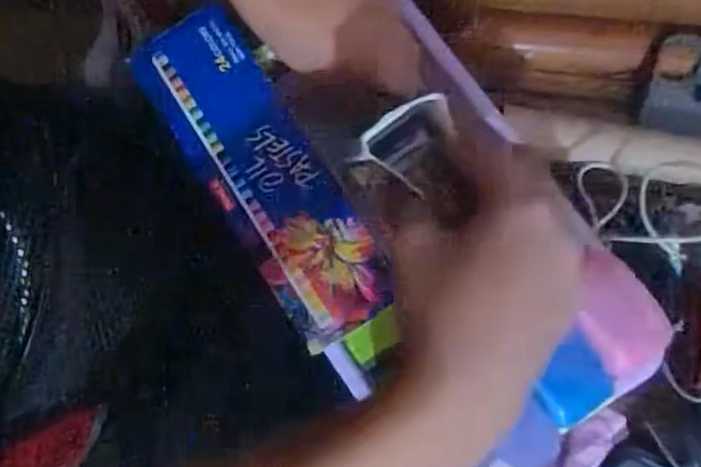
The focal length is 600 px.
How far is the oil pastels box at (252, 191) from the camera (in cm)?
35.8
